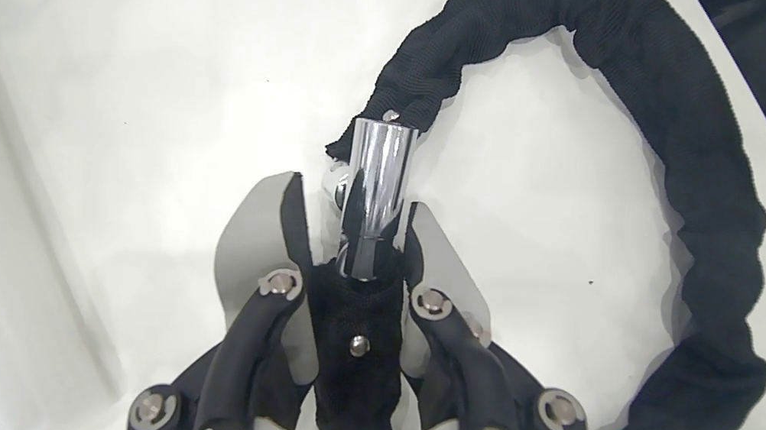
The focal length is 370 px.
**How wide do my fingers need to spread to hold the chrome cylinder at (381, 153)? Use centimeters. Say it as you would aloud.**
Two centimetres

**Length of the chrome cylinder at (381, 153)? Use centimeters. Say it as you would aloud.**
Five centimetres

